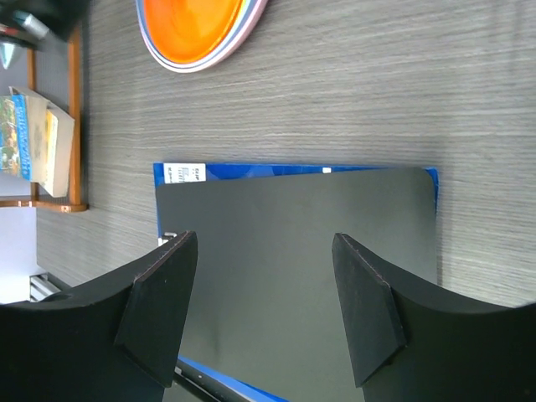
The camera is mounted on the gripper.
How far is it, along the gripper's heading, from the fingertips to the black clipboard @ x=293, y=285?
1.9 in

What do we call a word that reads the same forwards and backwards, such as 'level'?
A word that reads the same in both directions is called a palindrome.

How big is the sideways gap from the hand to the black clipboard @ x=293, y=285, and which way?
Right: 1.0 in

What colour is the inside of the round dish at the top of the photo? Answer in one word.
Orange

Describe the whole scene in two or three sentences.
The view looks down on a grey wood-grain surface, with two black gripper jaws reaching in from the bottom. Between and beyond them lies a flat dark rectangle on top of something blue, and round dishes sit near the top edge. At the left there is an orange-brown frame with a thick paperback-like item by it.

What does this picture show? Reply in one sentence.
A robot gripper's two dark jaws are over a flat dark grey rectangular object with a blue item beneath it, on a grey wood-grain surface.

